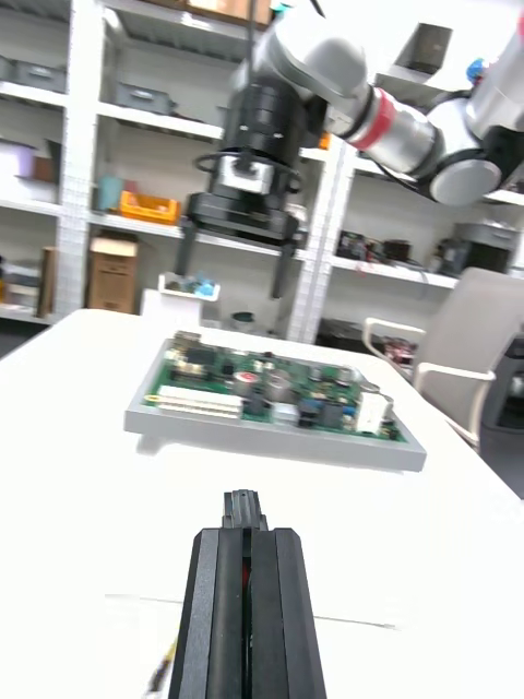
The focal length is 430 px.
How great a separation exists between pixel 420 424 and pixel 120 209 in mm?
2282

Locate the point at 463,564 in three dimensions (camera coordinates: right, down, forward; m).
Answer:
(0.200, 0.211, 0.413)

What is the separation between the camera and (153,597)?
31.6 centimetres

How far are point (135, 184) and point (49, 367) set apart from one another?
233.0 centimetres

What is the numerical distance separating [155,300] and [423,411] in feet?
6.75

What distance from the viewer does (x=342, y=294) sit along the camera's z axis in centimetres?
303.1

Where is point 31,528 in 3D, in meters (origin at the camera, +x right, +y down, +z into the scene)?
(-0.190, 0.151, 0.354)

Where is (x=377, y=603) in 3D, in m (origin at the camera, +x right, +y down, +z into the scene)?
(0.098, 0.210, 0.348)

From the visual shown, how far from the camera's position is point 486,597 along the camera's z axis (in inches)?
14.83

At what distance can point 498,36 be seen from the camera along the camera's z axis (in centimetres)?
255.3

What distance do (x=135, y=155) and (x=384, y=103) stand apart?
255.2 cm

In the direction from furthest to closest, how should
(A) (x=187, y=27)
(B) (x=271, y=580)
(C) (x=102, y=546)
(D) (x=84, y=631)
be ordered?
(A) (x=187, y=27) → (C) (x=102, y=546) → (D) (x=84, y=631) → (B) (x=271, y=580)

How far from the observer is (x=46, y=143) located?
2331 mm

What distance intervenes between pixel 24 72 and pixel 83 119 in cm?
37.3

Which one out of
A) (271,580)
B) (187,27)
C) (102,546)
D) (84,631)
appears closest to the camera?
(271,580)

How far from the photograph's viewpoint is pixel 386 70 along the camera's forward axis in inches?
92.92

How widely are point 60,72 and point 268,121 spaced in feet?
7.86

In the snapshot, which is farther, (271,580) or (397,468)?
(397,468)

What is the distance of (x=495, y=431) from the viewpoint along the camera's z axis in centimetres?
269.6

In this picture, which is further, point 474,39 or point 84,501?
point 474,39

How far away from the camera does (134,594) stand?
0.31 meters

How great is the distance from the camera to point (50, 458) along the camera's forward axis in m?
0.45

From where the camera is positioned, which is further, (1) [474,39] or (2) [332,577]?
(1) [474,39]
